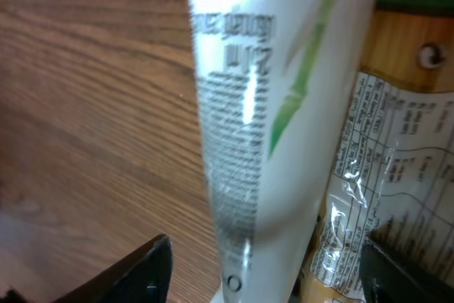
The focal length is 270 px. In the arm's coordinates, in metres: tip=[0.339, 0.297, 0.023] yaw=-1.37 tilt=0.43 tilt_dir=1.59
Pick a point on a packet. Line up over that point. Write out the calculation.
Packet: at (433, 179)
Spot straight below the gripper: (265, 250)
Offset right in the picture ≈ 0.047 m
Offset up in the picture ≈ 0.027 m
Picture right, in the arm's axes = (cos(yaw), sin(yaw)) = (cos(-1.37), sin(-1.37)) = (0.199, -0.980)
Picture up, in the arm's axes = (-sin(yaw), cos(yaw)) = (0.980, 0.199)
Move = offset right * picture right + offset up * picture up = 0.047 * (0.199, -0.980) + 0.027 * (0.980, 0.199) = (0.036, -0.041) m
Target = tip + move = (0.339, 0.297) + (0.036, -0.041) = (0.375, 0.256) m
Distance to move = sqrt(0.036^2 + (-0.041)^2) = 0.055 m
Lined up already (within 0.02 m)? 0.055 >= 0.02, so no
